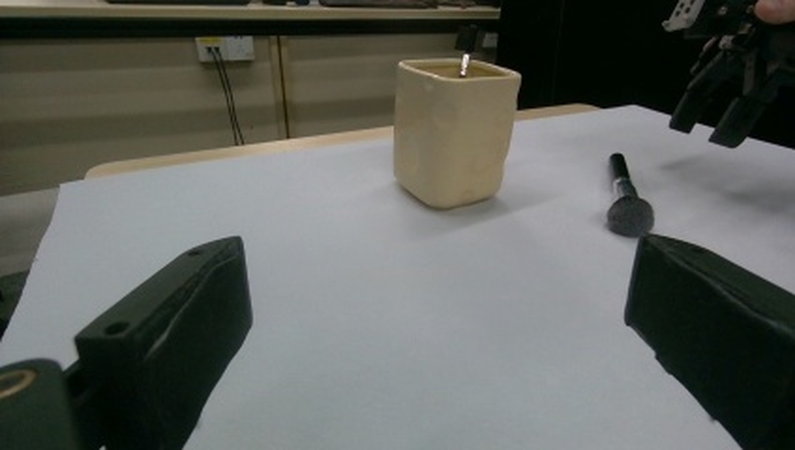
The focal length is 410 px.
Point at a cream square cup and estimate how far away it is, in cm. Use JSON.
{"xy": [454, 111], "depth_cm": 29.8}
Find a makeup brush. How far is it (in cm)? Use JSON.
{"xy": [630, 212], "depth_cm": 32.0}
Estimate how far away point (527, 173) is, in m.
0.42
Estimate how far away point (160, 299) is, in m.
0.07
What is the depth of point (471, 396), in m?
0.19
